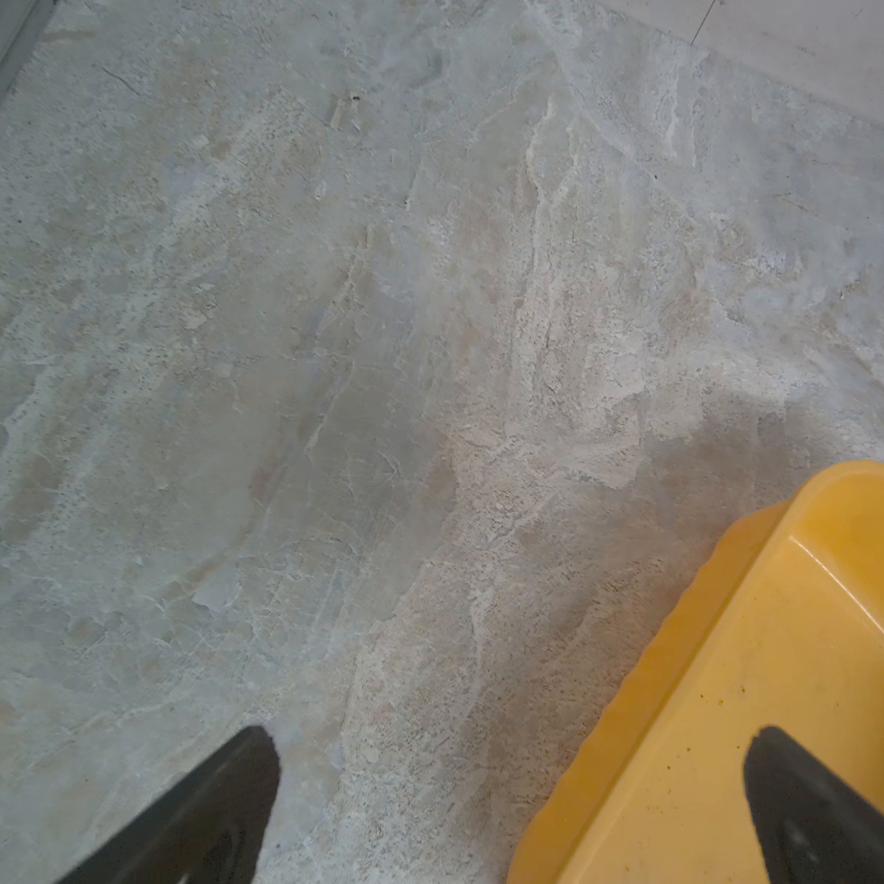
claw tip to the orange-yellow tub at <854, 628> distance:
23 centimeters
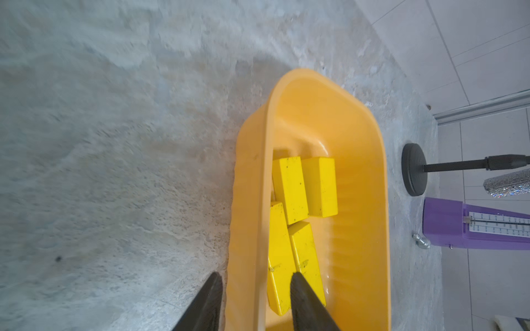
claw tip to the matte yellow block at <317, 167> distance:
12 centimeters
